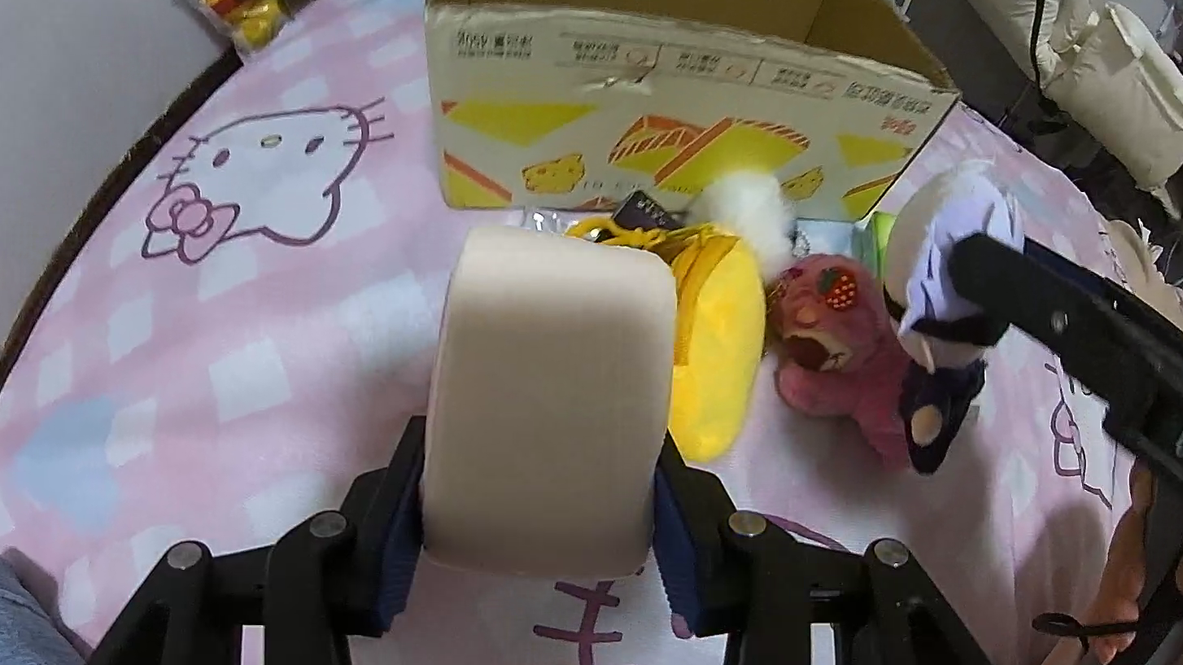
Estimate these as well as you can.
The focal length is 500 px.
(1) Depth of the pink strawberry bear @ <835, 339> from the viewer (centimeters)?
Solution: Roughly 17.8 cm
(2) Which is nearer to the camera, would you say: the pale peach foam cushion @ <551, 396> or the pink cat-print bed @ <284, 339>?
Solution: The pale peach foam cushion
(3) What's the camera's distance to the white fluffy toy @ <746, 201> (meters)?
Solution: Roughly 0.200 m
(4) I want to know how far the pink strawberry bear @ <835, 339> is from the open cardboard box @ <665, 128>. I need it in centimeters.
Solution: Roughly 11.2 cm
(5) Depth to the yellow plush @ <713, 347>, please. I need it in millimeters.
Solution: Roughly 157 mm
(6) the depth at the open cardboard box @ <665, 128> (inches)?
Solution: Roughly 7.6 in
